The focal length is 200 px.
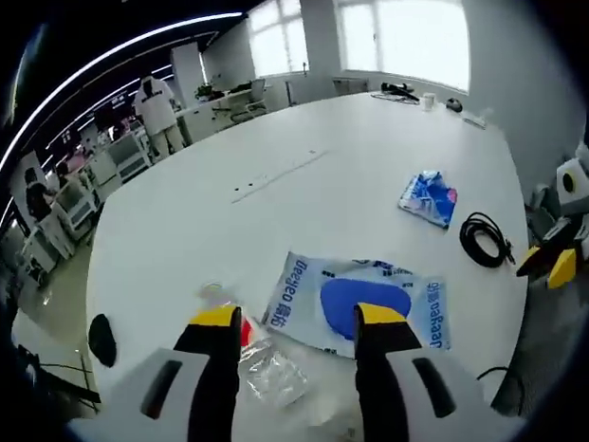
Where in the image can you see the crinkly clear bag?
(270,368)

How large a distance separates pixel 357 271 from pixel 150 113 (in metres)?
2.62

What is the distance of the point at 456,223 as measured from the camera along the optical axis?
27.7cm

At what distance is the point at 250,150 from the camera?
60.1 centimetres

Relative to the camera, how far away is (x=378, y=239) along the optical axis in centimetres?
28.6

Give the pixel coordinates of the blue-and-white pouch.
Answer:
[358,302]

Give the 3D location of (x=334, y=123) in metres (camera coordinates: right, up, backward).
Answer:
(0.154, 0.379, -0.705)

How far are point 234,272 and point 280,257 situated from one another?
0.07 metres

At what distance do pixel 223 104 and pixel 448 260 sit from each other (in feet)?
11.73

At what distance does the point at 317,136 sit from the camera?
619 millimetres

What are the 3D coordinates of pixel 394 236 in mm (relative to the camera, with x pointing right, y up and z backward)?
(155, -25, -285)

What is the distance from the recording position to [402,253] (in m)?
0.26

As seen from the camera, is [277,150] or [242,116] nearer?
[277,150]

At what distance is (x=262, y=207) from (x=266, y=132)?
46.6 cm

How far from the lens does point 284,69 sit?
3.05m

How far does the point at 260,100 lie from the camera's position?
267.7cm

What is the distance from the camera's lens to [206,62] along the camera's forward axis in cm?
443.4

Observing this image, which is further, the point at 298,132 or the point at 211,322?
the point at 298,132

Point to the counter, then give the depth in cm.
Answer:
(272, 183), 43.4 cm

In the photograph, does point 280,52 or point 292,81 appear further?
point 280,52
